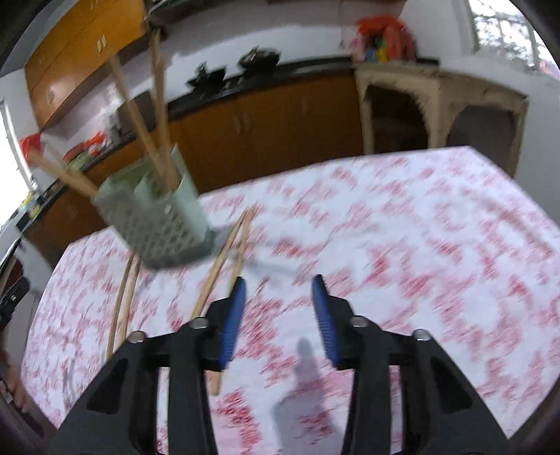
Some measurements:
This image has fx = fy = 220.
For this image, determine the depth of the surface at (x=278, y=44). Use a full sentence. Relative to the camera, the surface at (x=278, y=44) sits at a depth of 132 cm.
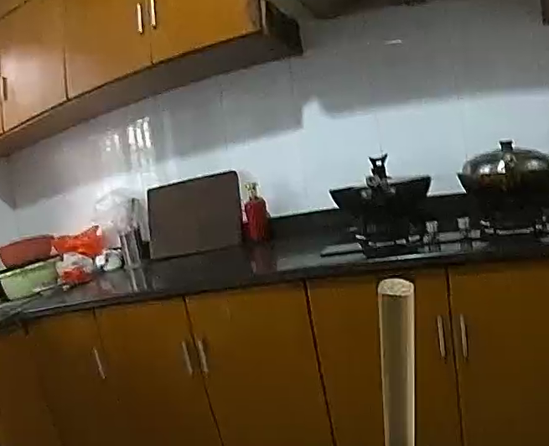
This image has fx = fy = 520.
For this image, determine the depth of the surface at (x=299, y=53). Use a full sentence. Relative to the camera, the surface at (x=299, y=53) sits at a depth of 194 cm.
